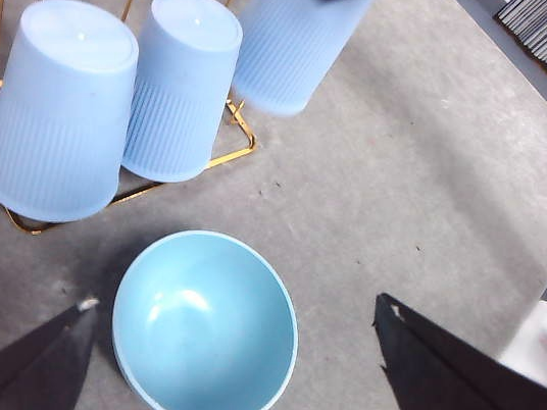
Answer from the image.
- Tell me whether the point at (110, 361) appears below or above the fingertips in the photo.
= below
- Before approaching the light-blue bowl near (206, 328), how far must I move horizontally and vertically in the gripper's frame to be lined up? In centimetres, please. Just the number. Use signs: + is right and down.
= [-2.2, 13.0]
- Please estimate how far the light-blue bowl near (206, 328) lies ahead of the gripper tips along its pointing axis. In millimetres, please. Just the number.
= 171
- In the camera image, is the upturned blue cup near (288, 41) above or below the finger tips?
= above
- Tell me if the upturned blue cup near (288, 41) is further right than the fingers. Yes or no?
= yes
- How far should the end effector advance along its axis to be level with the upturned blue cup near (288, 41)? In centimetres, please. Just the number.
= 21.8
